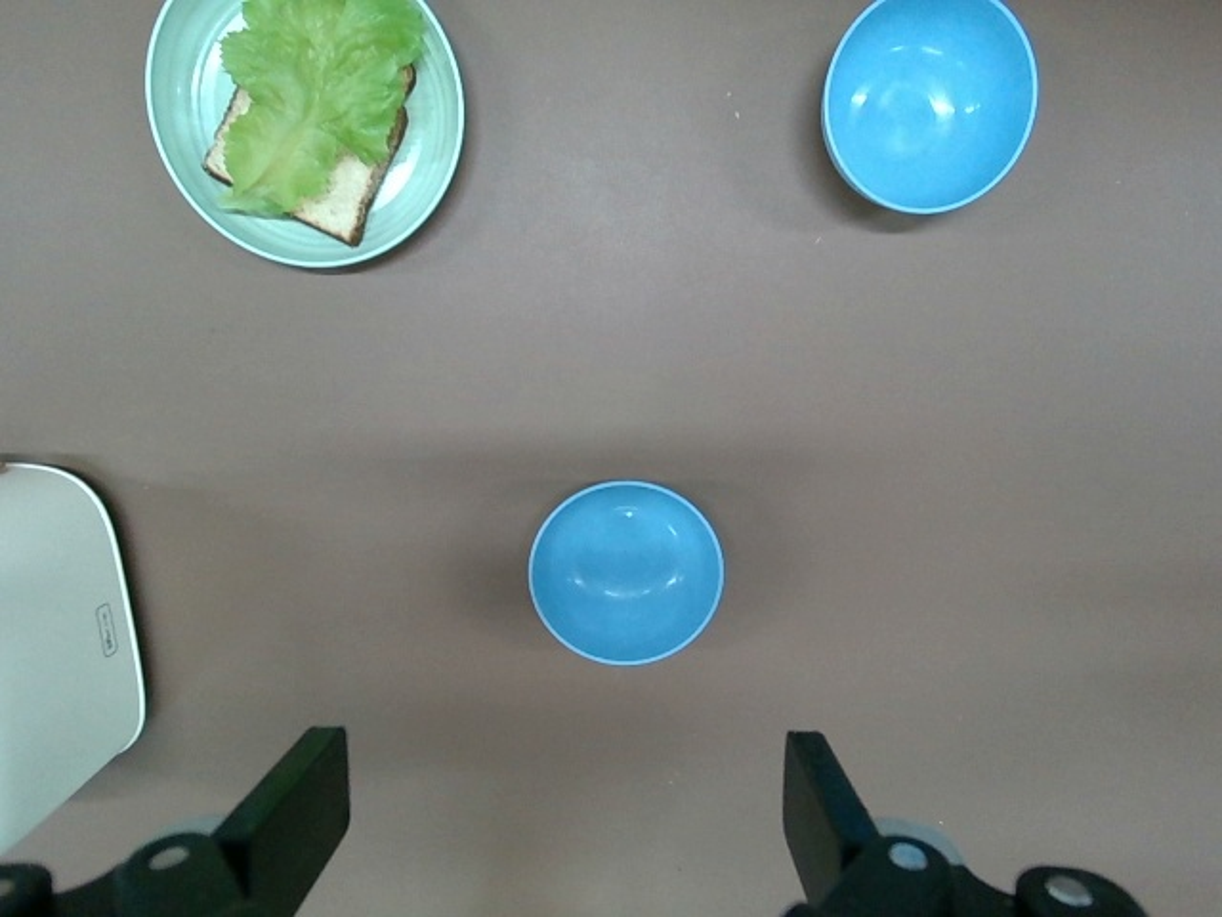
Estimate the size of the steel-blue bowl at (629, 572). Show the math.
Actual size: about 13.8 cm
Opposite edges: (527, 574), (724, 574)
Size in pixels = 724 - 527 = 197 px
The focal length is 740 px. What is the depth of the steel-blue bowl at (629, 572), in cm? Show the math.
Distance = focal length * actual size / size in pixels = 740 * 13.8 / 197 = 51.8 cm
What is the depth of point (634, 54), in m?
0.49
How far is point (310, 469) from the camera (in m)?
0.54
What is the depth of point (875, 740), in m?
0.60
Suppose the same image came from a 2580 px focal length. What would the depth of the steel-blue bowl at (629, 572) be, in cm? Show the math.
Distance = focal length * actual size / size in pixels = 2580 * 13.8 / 197 = 180.7 cm
